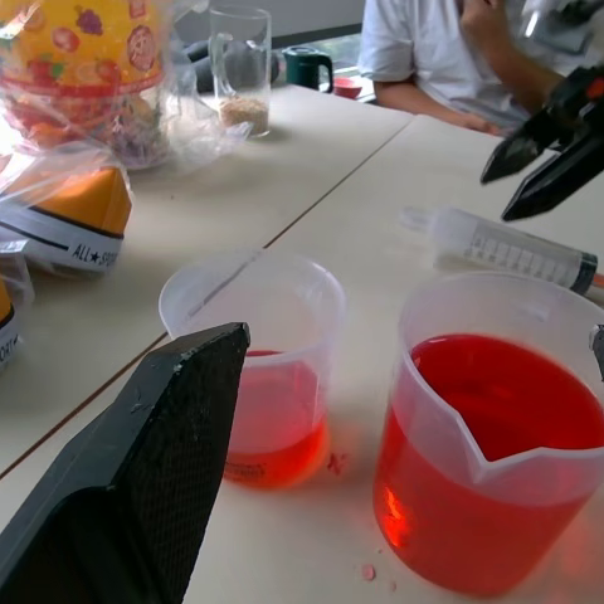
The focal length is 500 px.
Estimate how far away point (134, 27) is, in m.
0.392
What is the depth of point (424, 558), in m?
0.196
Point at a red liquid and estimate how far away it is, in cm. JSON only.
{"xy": [295, 449], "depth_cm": 22.7}
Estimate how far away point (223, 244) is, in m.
0.385
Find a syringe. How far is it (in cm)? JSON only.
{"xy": [477, 239], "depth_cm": 37.4}
